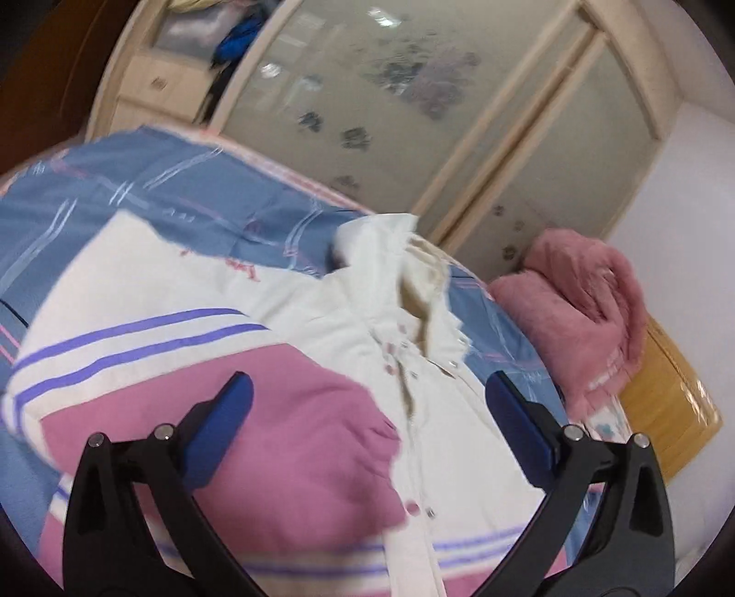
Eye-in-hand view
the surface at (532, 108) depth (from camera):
818 mm
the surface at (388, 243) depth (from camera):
464 mm
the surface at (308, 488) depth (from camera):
144 mm
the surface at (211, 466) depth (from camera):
69 mm
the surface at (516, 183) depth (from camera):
1002 mm
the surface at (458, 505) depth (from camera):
236 mm
